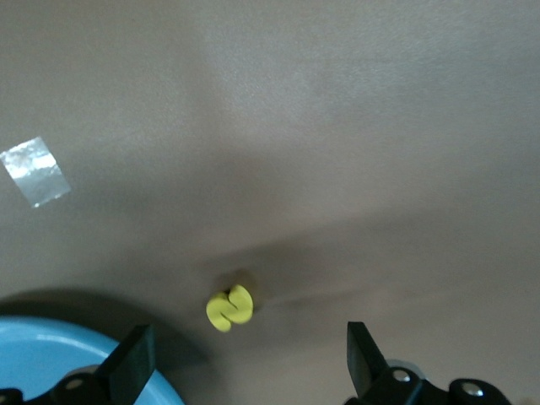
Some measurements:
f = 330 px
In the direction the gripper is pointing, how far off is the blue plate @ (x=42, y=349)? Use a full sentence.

The fingertips would come level with the blue plate after a forward move of 0.5 in.

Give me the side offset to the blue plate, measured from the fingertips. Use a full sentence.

To line the gripper up with the blue plate, it needs to move 4.6 in to the left.

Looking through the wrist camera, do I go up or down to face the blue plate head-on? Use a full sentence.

In this camera frame, the fingers aim at the blue plate once they move down.

